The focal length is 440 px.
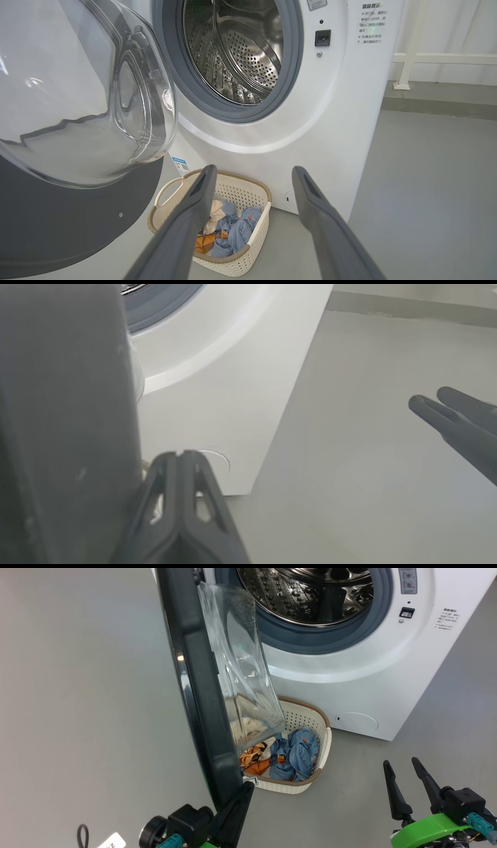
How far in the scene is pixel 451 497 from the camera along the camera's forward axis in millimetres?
912

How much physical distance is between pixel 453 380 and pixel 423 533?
59.3 centimetres

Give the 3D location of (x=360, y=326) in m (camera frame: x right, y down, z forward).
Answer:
(0.336, -0.299, 1.398)

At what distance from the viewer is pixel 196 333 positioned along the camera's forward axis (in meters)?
0.52

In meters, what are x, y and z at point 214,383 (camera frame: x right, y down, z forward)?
(-0.042, -0.051, 0.557)

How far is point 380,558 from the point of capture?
756mm

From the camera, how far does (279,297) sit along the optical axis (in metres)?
0.49

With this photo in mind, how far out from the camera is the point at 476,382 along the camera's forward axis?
129.0cm

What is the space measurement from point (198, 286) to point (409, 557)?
563 millimetres

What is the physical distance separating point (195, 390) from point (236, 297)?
129 mm

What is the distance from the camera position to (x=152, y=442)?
59.9 centimetres

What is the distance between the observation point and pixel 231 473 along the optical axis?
27.24 inches

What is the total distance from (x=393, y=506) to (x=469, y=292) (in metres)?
1.14

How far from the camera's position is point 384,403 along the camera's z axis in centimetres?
110.5

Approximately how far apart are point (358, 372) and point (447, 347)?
421 mm

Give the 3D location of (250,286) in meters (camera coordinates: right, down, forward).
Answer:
(0.003, -0.153, 0.490)

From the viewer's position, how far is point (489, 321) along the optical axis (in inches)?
62.87
